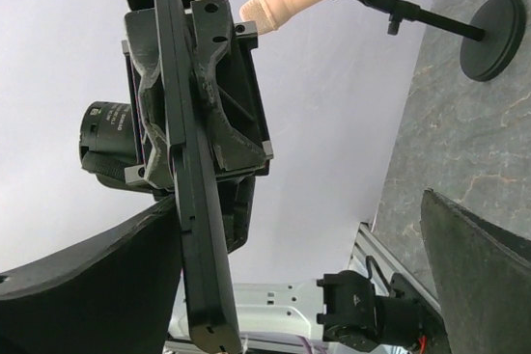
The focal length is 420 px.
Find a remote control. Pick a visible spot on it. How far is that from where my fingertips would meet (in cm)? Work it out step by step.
Where the fingertips would meet: pixel (304, 201), depth ≈ 14.9 cm
Remote control: pixel (192, 182), depth ≈ 12.1 cm
Forward = object depth - fingertip depth = 12.1 - 14.9 = -2.8 cm
Right of the fingertips ≈ -3.2 cm
Down from the fingertips ≈ -0.9 cm
Total distance = sqrt(forward^2 + right^2 + down^2) = sqrt((-2.8)^2 + (-3.2)^2 + (-0.9)^2) = 4.3 cm
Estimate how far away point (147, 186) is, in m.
0.217
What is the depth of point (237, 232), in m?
0.359
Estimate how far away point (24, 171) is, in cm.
73.7
